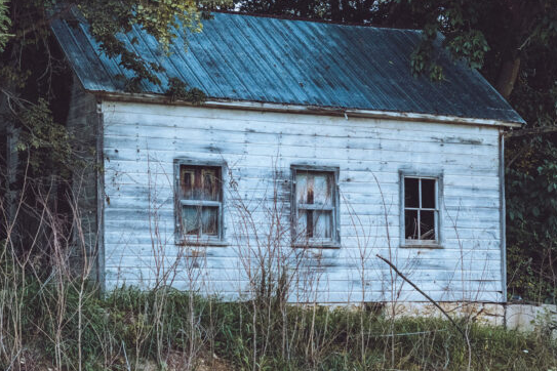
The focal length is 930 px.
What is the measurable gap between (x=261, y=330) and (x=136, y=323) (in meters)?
1.63

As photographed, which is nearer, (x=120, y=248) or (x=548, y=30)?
(x=120, y=248)

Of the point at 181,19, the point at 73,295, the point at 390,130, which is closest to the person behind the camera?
the point at 73,295

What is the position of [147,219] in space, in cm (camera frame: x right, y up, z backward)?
(-209, -55, -1499)

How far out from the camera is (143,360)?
1112cm

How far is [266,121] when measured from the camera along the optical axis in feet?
52.2

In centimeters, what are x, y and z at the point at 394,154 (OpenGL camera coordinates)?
(210, 57, -1678)

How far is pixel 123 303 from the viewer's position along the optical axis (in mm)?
13360

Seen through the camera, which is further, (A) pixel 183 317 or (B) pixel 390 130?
(B) pixel 390 130

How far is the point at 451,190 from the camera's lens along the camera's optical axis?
17162 millimetres

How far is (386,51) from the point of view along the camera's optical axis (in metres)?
19.0

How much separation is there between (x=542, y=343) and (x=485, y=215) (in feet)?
12.2

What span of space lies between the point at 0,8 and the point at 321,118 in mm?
6237

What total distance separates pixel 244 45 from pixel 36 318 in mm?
7359

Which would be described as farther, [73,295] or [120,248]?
[120,248]

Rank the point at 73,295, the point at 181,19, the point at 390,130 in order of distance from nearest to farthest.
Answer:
the point at 73,295 → the point at 181,19 → the point at 390,130

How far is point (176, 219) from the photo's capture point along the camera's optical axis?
15179mm

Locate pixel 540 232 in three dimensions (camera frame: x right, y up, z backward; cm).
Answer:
(565, -101, -1989)

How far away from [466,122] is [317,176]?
10.5ft

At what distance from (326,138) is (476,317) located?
13.6 ft

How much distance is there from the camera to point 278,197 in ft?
52.0

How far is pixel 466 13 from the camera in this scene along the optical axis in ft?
63.1

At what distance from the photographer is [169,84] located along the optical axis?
15.3 metres
